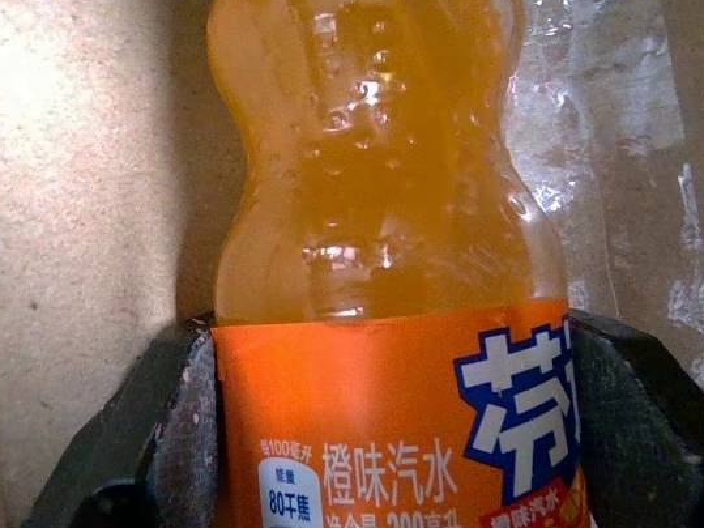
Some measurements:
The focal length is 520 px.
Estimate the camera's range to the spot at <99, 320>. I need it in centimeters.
about 8.1 centimeters
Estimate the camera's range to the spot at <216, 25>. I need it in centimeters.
about 8.5 centimeters
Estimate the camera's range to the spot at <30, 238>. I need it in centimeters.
about 7.5 centimeters
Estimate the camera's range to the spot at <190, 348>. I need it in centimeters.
about 7.6 centimeters
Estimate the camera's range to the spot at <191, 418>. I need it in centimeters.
about 7.3 centimeters
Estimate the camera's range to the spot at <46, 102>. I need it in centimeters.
about 7.8 centimeters
